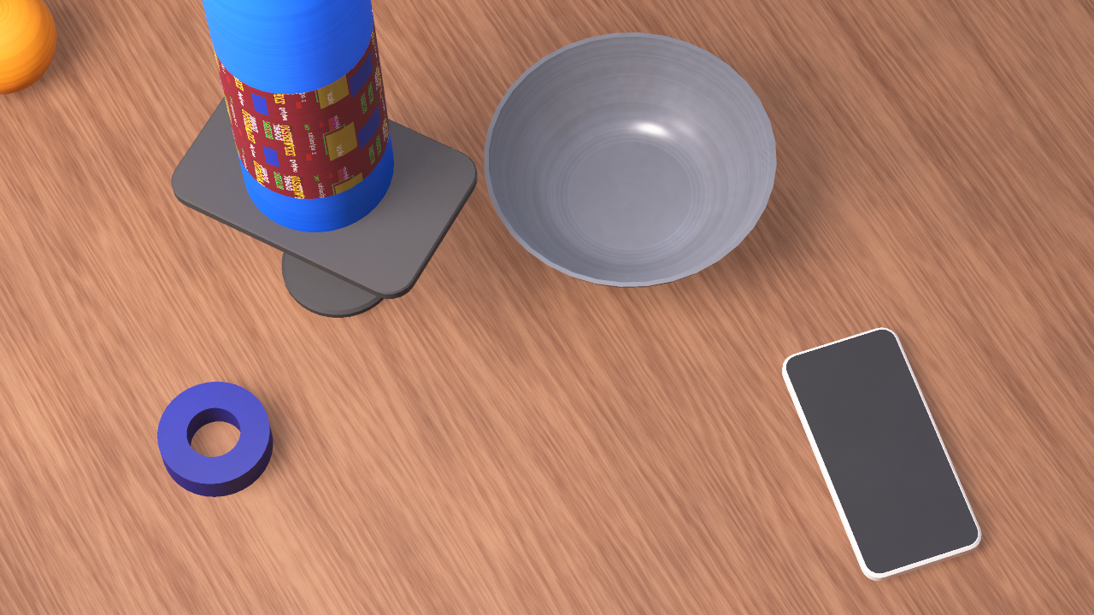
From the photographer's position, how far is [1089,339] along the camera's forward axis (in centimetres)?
191.8

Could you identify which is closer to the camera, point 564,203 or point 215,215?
point 215,215

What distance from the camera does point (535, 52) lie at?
79.56 inches

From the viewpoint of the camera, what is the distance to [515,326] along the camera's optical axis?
1933 mm

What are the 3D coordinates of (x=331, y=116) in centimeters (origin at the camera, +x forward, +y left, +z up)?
(172.8, 11.7, 10.4)

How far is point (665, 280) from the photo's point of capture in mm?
1886

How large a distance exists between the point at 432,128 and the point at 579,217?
114 millimetres

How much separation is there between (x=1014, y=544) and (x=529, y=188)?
36.7cm

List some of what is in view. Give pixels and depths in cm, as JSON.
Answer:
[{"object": "phone", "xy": [881, 454], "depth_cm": 187.8}]

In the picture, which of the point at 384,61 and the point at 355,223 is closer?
the point at 355,223

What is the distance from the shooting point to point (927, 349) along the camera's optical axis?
1918 mm

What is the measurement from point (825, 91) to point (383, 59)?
0.280 m

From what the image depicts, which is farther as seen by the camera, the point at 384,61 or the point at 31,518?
the point at 384,61

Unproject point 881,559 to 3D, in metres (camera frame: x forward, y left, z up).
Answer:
(1.848, -0.194, -0.146)

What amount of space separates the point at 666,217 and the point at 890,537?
0.251 m

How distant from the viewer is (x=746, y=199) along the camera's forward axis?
6.352ft

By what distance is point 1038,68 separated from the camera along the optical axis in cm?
200.4

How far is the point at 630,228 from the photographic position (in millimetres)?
1957
